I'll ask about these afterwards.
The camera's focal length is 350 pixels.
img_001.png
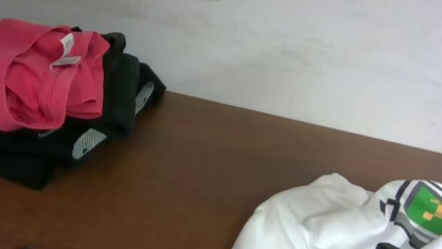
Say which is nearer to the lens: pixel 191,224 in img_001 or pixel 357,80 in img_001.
pixel 191,224 in img_001

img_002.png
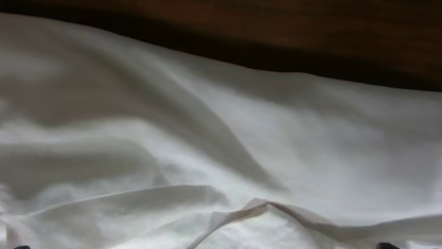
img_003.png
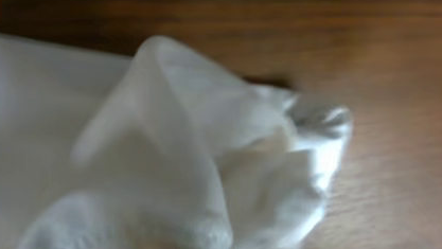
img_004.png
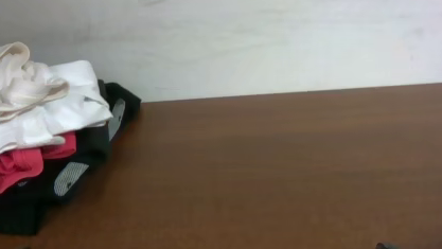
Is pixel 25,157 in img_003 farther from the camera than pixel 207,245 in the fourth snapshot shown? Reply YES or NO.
NO

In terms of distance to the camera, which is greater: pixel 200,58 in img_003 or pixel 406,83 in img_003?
pixel 406,83 in img_003

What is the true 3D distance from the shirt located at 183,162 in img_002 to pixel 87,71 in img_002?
0.054 meters

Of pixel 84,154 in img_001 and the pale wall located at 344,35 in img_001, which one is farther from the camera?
the pale wall located at 344,35 in img_001

